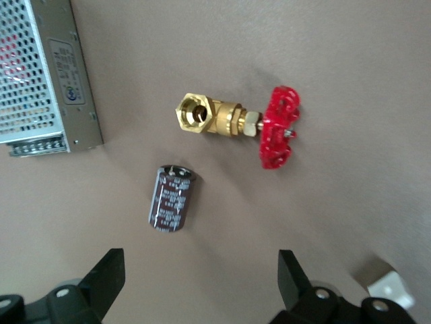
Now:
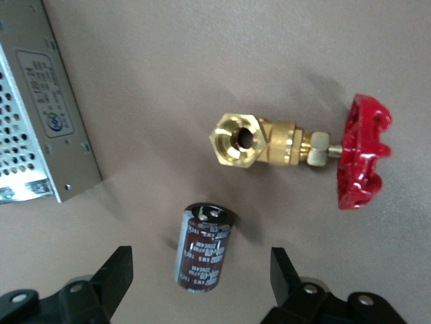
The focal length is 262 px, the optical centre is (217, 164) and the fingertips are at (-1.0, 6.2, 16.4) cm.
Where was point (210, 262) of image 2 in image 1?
[173, 207]
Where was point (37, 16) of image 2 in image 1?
[66, 15]
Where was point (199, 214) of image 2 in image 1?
[170, 171]
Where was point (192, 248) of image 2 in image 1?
[161, 195]
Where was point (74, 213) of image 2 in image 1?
[81, 169]
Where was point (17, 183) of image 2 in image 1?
[40, 136]
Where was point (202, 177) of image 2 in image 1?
[176, 145]
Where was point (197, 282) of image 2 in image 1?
[163, 222]
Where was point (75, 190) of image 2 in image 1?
[82, 146]
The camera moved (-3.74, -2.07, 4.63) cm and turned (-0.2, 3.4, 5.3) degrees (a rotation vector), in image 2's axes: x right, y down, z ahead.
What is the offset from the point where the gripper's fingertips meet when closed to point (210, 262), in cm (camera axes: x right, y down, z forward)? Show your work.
Same point in image 1: (173, 207)
Lens distortion: small
Corrected for the turn = (173, 207) rotated by (0.2, -3.4, -5.3) degrees = (161, 211)
Parallax in y = 211 - 262 = -51 px
Pixels from centre = 211 - 164 = 47 px
Depth = (focal length * move down - pixels from centre * move ahead) / parallax = (262 * (-2.07) - 47 * 4.63) / (-51) = (-542.34 - 217.61) / (-51) = -759.95 / (-51) = 14.9 cm
Right of the camera = (x - centre x) * depth / focal length = (210 - 217) * 14.9 / 262 = -0.4 cm
Down from the camera = (y - centre y) * depth / focal length = (262 - 164) * 14.9 / 262 = 5.6 cm
Offset = (right, down, depth) - fingertips = (-0.4, 5.6, 14.9) - (-1.0, 6.2, 16.4) = (0.6, -0.6, -1.5) cm
Between the fingers? yes
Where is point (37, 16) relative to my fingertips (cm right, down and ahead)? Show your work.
Same point in image 1: (66, 15)
Lens distortion: small
Corrected for the turn = (66, 15) rotated by (0.2, -3.4, -5.3) degrees = (30, 24)
Parallax in y = 24 - 16 = 8 px, too small to triangulate
Depth by eye: about 15.1 cm
Right of the camera = (x - centre x) * depth / focal length = (37 - 217) * 15.1 / 262 = -10.4 cm
Down from the camera = (y - centre y) * depth / focal length = (16 - 164) * 15.1 / 262 = -8.5 cm
Offset = (right, down, depth) - fingertips = (-10.4, -8.5, 15.1) - (-1.0, 6.2, 16.4) = (-9.4, -14.7, -1.3) cm
Between the fingers? no
